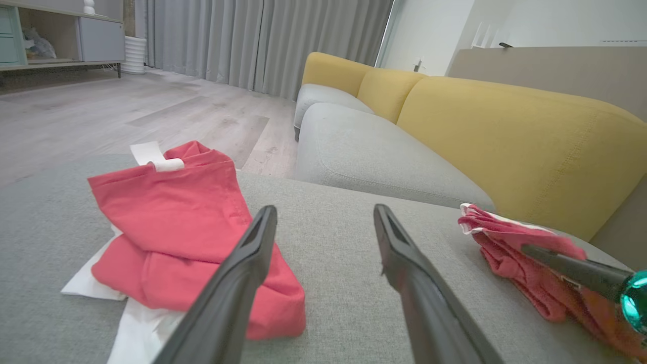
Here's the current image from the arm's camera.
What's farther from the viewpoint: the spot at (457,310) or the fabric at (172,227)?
The fabric at (172,227)
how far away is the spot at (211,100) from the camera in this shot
2307 mm
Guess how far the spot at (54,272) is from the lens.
179 mm
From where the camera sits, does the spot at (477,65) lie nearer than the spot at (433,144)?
No
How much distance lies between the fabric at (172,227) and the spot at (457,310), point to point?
201 mm
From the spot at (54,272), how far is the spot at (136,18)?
3511 mm
